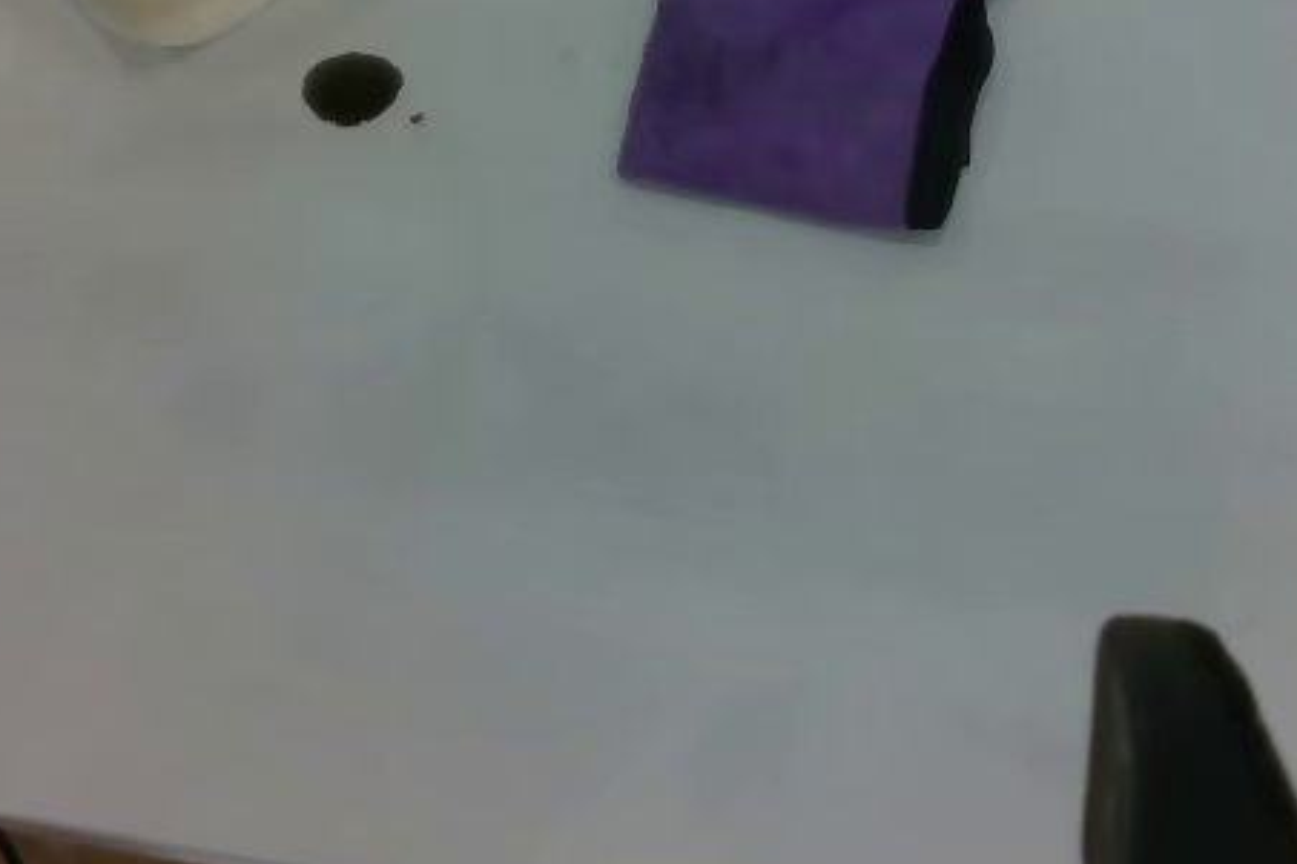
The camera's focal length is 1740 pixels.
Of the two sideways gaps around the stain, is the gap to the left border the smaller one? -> Yes.
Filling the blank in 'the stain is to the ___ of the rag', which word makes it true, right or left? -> Left.
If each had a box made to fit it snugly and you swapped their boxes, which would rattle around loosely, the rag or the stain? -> The stain.
